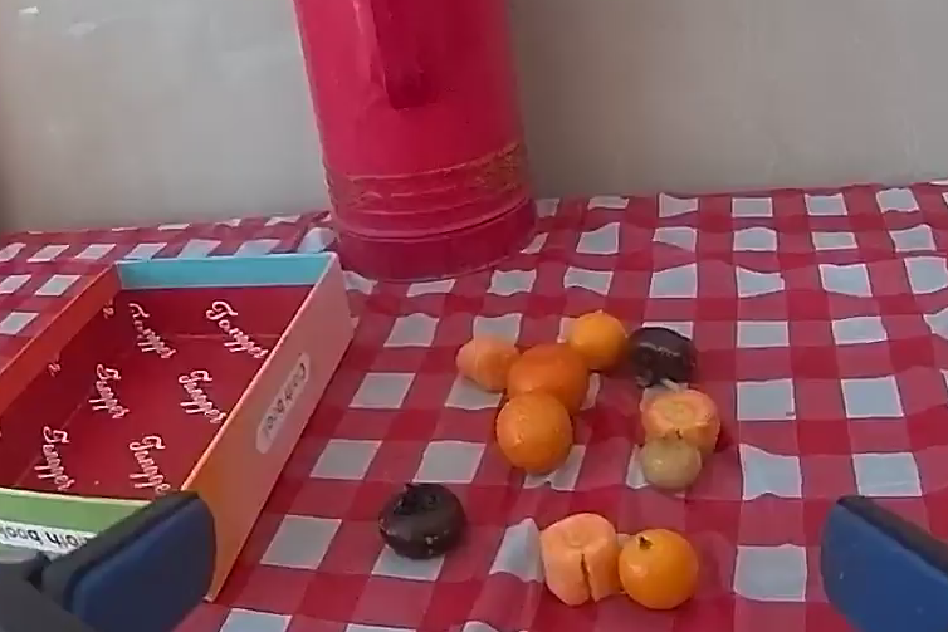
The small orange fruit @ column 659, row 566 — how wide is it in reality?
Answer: 3.1 centimetres.
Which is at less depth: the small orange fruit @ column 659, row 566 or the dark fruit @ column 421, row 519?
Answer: The small orange fruit.
